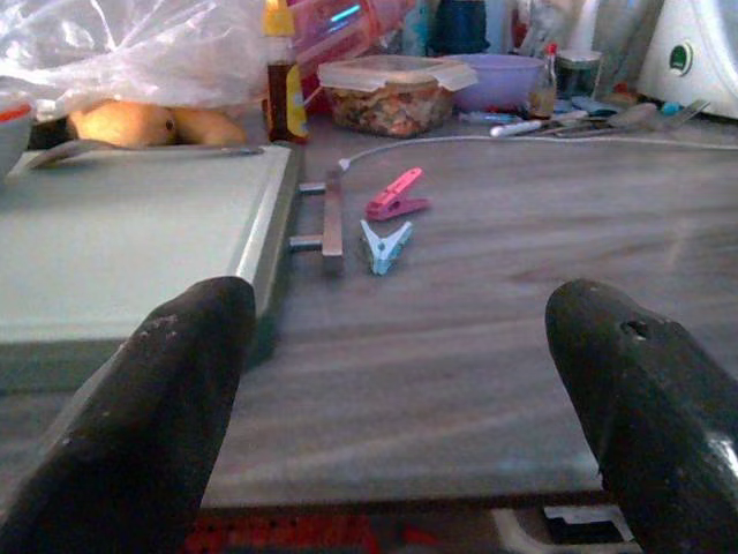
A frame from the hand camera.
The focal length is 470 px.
farther from camera (pixel (81, 350) vs the pale green tray seen at (103, 242)) ... the pale green tray seen at (103, 242)
far object the table seen at (483, 335) vs pixel (136, 207) ... pixel (136, 207)
pixel (527, 268) distance to camera ... 25.9 centimetres
pixel (674, 129) z distance from camera ... 51.1 centimetres
pixel (291, 24) z-depth ... 43.4 centimetres
pixel (419, 298) observed depth ... 23.3 centimetres
depth at pixel (204, 102) ... 39.8 centimetres
est. distance the pale green tray seen at (103, 242) to the table seen at (483, 335) ... 19.8 centimetres
